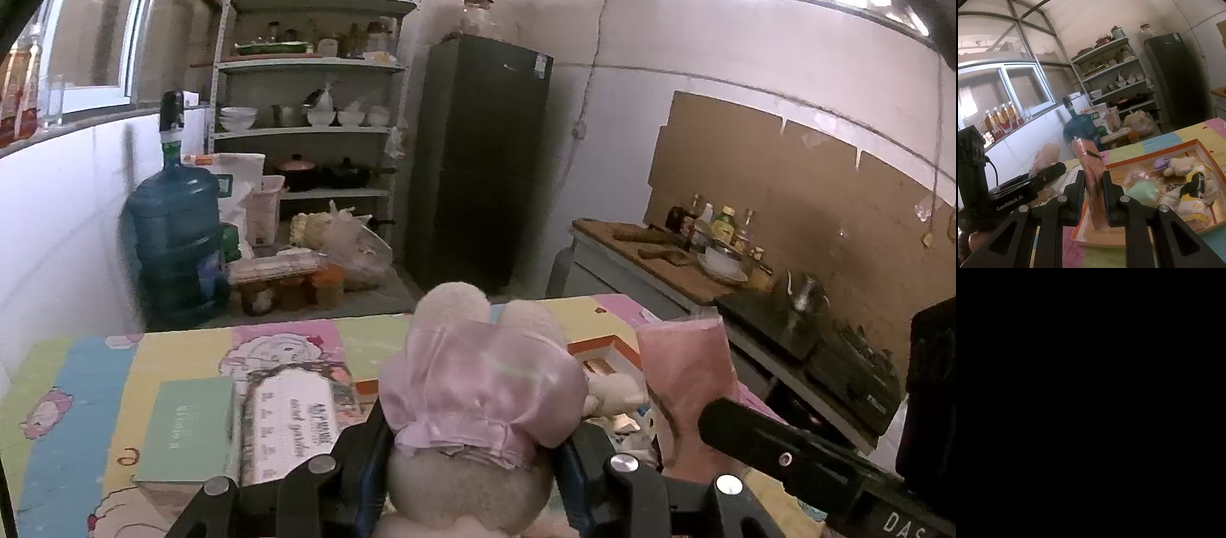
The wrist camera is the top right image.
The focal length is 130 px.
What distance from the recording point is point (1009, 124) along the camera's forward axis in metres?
0.647

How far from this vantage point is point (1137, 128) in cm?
104.2

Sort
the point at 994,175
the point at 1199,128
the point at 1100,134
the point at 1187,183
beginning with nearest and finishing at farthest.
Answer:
the point at 1187,183
the point at 1199,128
the point at 994,175
the point at 1100,134

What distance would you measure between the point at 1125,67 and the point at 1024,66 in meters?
1.557

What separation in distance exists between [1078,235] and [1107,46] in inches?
84.35

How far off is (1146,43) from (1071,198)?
198.9cm

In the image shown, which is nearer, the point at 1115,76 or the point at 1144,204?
the point at 1144,204

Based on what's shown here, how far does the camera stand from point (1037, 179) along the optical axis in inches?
5.40

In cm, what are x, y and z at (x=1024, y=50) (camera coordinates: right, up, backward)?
(-79.5, 100.0, -111.3)

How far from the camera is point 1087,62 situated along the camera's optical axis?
2039mm

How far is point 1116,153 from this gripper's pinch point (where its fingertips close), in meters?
0.346

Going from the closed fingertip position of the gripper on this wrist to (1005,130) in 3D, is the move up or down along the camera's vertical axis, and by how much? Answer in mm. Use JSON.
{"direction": "up", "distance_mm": 71}

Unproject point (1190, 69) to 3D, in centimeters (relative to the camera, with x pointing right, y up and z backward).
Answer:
(135.1, 92.2, -120.8)

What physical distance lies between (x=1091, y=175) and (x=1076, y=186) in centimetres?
2.3

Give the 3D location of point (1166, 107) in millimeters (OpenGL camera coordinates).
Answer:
(1270, 466, -1896)

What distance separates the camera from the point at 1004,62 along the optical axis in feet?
2.471

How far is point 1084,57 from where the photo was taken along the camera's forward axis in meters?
1.813

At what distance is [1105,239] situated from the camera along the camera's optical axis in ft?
0.573

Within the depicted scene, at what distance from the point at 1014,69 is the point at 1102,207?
129.8 centimetres

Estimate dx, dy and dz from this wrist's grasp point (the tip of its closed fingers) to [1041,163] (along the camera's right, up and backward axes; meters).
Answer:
(-0.074, 0.003, -0.036)

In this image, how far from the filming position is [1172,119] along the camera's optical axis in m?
1.718

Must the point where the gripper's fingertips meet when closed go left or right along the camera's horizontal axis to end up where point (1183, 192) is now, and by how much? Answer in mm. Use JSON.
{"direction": "right", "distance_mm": 137}

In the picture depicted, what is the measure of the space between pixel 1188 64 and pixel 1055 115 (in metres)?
1.843

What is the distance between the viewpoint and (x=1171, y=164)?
224 mm

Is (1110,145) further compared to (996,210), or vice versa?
(1110,145)

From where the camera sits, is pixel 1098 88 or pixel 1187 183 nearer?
pixel 1187 183

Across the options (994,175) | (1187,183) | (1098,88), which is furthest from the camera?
(1098,88)
